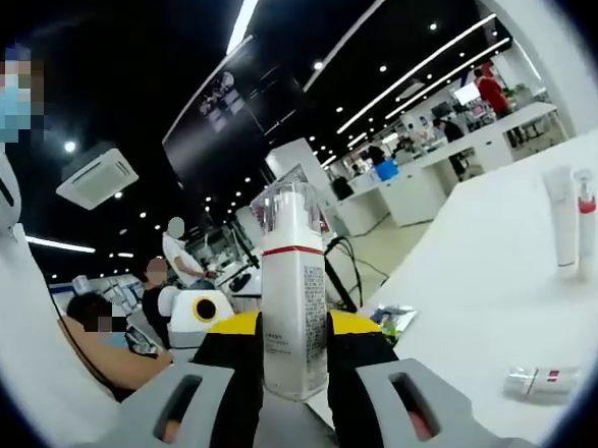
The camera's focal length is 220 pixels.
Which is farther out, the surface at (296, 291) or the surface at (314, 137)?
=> the surface at (314, 137)
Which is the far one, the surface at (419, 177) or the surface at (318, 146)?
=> the surface at (318, 146)
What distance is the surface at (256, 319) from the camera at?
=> 0.10 meters
